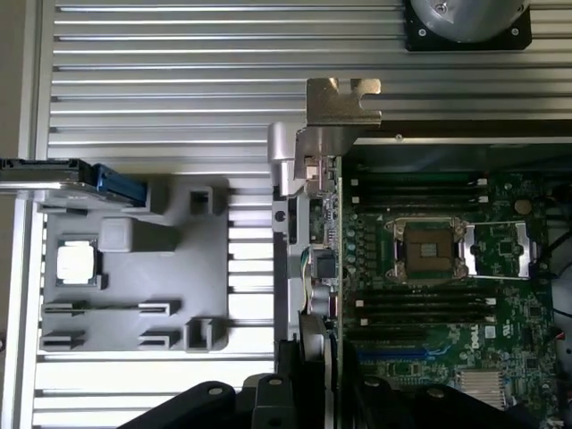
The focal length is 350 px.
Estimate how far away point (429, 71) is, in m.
0.451
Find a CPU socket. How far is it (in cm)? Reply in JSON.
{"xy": [427, 249], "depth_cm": 40.8}
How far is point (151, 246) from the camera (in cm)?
33.8
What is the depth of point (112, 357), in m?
0.418
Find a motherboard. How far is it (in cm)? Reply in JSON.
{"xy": [445, 297], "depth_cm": 40.2}
